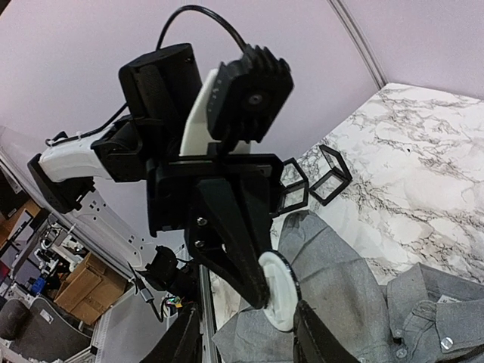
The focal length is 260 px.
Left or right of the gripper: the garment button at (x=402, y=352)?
Measured against the claw, the garment button at (x=402, y=352) lies right.

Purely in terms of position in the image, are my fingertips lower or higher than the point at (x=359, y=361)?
The fingertips are higher in the image.

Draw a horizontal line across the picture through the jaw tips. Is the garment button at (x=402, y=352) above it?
No.

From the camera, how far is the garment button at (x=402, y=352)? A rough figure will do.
The z-distance from the camera to the garment button at (x=402, y=352) is 185 millimeters.

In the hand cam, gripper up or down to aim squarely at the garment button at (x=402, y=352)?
In the gripper's camera frame, the direction toward the garment button at (x=402, y=352) is down.

